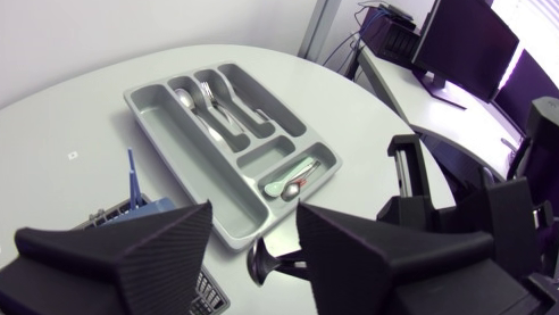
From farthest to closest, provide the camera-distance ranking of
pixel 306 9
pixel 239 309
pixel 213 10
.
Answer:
pixel 306 9
pixel 213 10
pixel 239 309

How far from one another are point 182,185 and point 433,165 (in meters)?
0.67

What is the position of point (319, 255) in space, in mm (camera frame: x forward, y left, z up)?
(88, -15, -35)

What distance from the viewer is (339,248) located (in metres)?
0.07

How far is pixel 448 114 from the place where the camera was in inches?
38.26

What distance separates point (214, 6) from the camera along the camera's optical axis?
2.239 ft

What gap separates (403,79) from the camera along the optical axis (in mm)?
1042

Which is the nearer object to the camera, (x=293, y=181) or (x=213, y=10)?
(x=293, y=181)

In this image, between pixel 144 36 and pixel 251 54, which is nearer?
pixel 144 36

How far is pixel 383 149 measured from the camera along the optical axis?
0.63m

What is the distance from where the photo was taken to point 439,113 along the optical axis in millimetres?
938

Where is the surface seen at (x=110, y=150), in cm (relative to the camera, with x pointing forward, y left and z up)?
(39.1, 30.1, 0.8)

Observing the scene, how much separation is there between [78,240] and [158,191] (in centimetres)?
36.2

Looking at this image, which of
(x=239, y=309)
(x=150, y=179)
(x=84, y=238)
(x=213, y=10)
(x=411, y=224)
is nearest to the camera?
(x=84, y=238)

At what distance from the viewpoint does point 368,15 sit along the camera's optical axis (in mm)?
1118

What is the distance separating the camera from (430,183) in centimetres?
60.0

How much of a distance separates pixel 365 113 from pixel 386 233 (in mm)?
708

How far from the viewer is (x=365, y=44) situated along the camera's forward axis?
117.8cm

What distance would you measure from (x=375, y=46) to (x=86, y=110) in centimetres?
119.2

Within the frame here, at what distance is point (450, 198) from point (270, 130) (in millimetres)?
524

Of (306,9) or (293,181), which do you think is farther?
(306,9)

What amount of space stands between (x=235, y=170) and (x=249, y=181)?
0.092 feet

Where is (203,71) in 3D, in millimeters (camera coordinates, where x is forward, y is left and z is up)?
(530, 166, 191)
